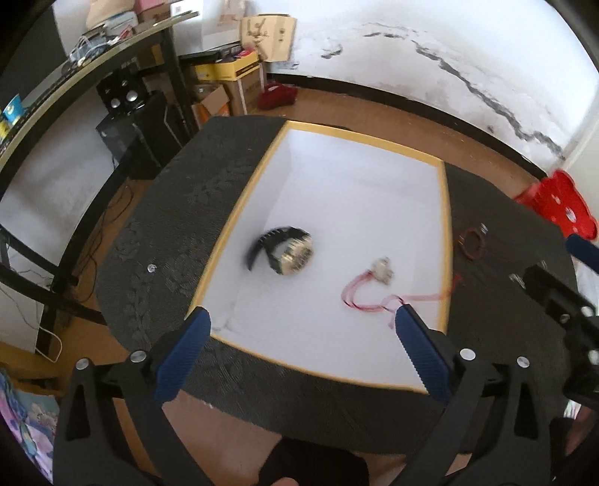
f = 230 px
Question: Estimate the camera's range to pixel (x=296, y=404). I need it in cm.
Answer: 23.8 cm.

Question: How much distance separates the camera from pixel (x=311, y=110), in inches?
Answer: 49.2 in.

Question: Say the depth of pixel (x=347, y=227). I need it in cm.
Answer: 34.9 cm.

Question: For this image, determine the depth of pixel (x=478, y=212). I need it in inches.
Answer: 14.6 in.

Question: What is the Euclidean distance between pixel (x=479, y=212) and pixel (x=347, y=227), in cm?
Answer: 30.5 cm.

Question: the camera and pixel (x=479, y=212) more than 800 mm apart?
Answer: No.

